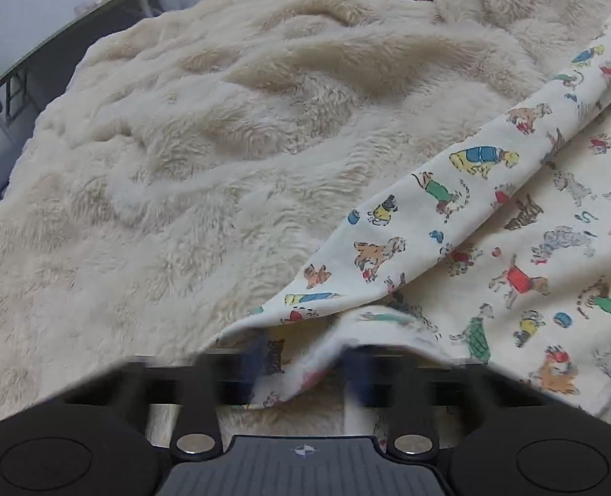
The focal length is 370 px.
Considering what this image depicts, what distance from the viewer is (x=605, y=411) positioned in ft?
0.325

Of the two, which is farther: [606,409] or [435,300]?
[435,300]

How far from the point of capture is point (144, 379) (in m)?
0.082

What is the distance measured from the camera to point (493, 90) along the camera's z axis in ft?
0.713

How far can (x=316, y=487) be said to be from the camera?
5.0 centimetres

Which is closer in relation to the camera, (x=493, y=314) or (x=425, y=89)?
(x=493, y=314)

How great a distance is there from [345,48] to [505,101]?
0.145 metres

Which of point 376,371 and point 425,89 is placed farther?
point 425,89

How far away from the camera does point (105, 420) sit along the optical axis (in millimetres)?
61

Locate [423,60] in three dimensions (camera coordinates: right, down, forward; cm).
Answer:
(9.4, -15.1, 25.8)

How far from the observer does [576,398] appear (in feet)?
0.363

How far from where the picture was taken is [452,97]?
0.235 metres

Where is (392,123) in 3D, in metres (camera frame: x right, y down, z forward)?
(0.063, -0.091, 0.251)

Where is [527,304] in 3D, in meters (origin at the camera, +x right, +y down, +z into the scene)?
(0.103, 0.026, 0.147)

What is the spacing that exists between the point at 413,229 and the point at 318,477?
0.424 feet

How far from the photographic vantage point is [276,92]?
30.1 cm

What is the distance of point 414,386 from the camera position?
8.1cm

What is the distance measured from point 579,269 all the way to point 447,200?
7.4cm

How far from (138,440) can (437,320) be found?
0.135 m

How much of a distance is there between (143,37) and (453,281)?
0.883m

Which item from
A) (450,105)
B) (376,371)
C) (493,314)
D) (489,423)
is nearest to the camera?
(489,423)

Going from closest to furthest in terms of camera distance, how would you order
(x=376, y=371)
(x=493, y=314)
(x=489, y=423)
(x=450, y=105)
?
(x=489, y=423) < (x=376, y=371) < (x=493, y=314) < (x=450, y=105)
